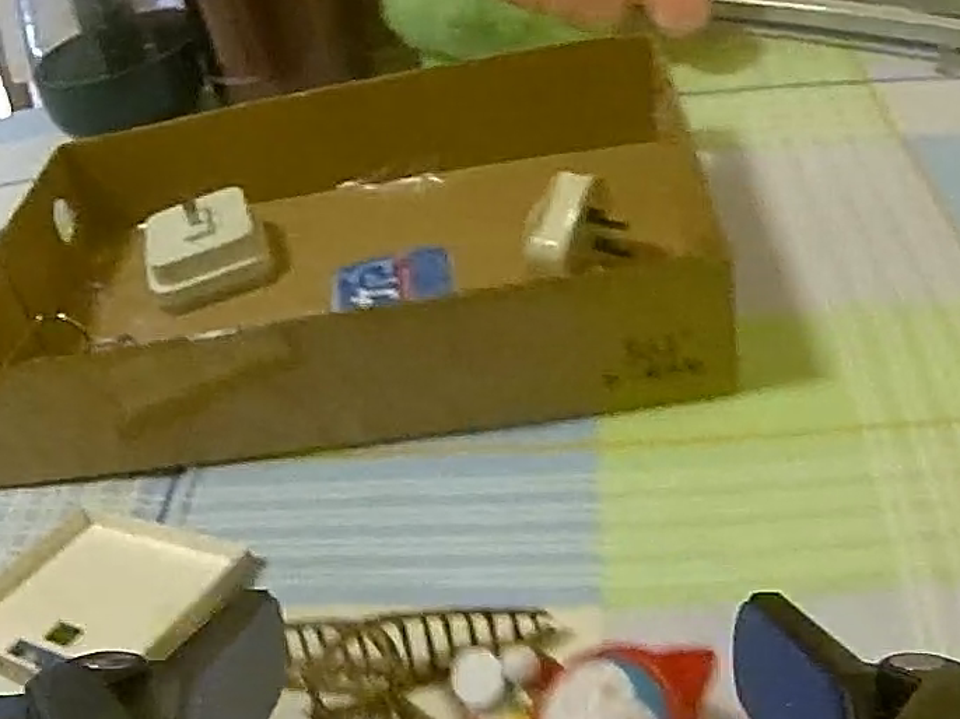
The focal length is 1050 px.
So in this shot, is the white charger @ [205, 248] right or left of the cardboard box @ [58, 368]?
right

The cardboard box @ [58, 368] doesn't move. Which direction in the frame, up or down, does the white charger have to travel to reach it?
down

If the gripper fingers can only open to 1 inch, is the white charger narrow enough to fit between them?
no

